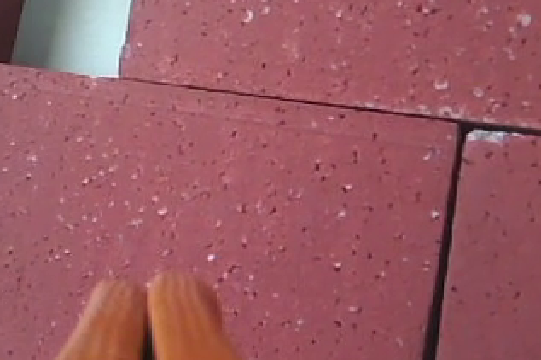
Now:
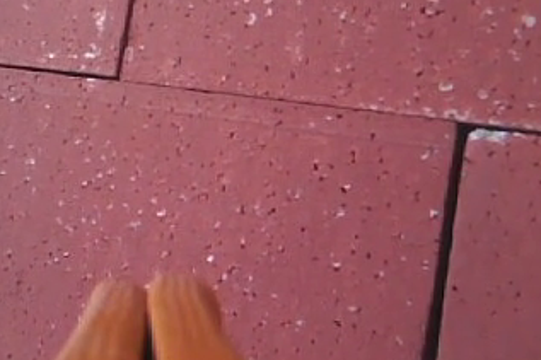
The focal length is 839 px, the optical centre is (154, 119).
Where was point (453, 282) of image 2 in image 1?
[452, 283]
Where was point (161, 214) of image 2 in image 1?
[162, 212]
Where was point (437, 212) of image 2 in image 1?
[439, 213]
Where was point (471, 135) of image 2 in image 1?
[470, 136]
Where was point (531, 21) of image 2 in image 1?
[527, 20]
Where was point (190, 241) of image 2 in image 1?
[191, 240]
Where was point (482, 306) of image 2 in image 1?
[480, 305]
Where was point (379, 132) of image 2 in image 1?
[382, 132]
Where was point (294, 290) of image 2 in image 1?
[293, 290]
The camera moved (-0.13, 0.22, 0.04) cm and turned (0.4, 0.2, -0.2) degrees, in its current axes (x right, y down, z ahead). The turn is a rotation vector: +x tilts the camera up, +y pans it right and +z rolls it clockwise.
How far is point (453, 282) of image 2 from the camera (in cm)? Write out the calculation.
Match in image 1: (452, 283)
Lens distortion: small
With the camera's turn undone = (452, 283) rotated by (-0.4, -0.2, 0.2) degrees = (449, 290)
Parallax in y = 290 - 282 = 8 px, too small to triangulate
Depth ≈ 25.4 cm
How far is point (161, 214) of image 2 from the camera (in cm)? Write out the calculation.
Match in image 1: (162, 212)
Lens distortion: small
With the camera's turn undone = (162, 212) rotated by (-0.4, -0.2, 0.2) degrees = (159, 218)
Parallax in y = 218 - 214 = 4 px, too small to triangulate
Depth ≈ 30.2 cm
